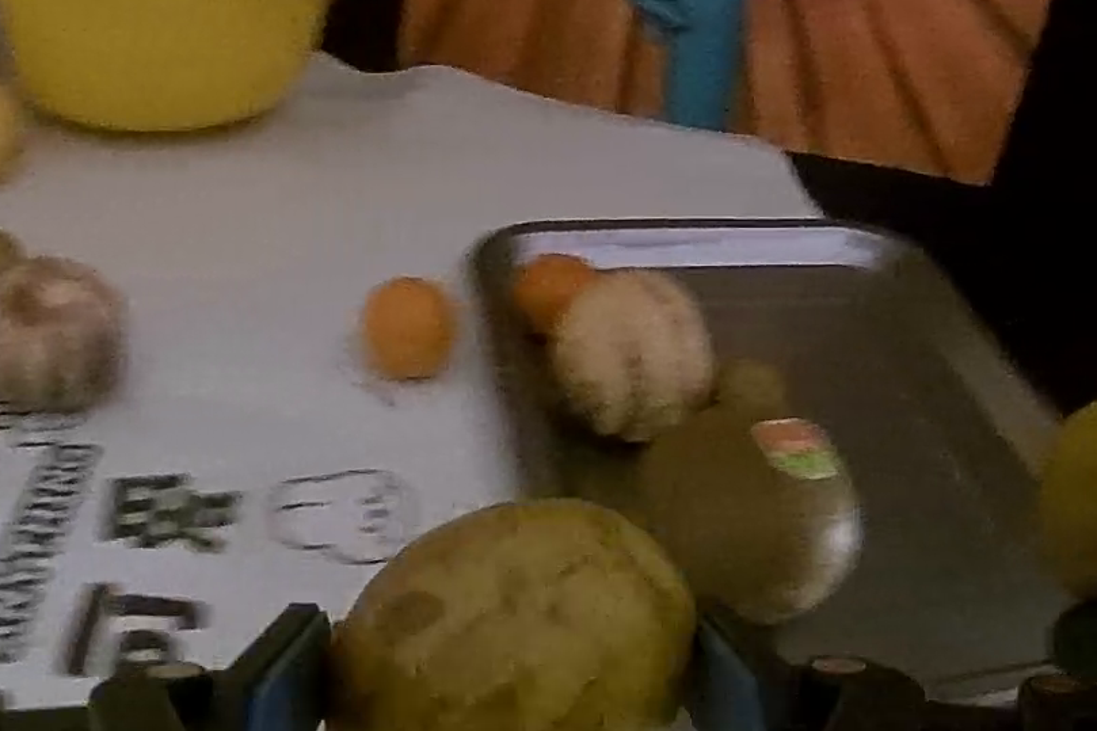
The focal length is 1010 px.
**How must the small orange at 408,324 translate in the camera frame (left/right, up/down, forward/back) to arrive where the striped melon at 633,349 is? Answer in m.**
0.071 m right; 0.009 m down; 0.024 m back.

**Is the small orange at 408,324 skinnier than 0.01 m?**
No.

